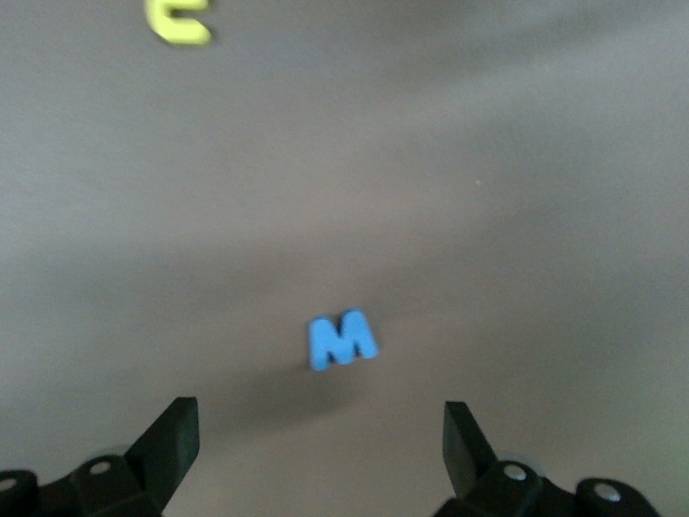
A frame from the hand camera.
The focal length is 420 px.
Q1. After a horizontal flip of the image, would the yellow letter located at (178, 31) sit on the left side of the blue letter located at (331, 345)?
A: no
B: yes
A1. A

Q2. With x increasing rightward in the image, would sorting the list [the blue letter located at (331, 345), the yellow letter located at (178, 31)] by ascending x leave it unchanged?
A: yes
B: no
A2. B

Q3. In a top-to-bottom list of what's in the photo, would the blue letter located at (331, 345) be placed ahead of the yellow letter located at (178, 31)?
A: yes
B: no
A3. B

